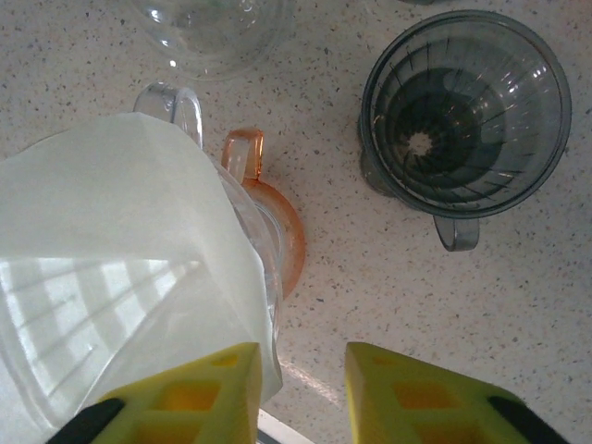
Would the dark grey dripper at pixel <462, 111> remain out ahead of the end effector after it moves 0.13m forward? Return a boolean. true
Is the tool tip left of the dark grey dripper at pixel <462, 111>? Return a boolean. true
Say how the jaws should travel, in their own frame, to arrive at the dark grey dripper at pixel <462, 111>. right by 0.104m / up by 0.036m / forward by 0.172m
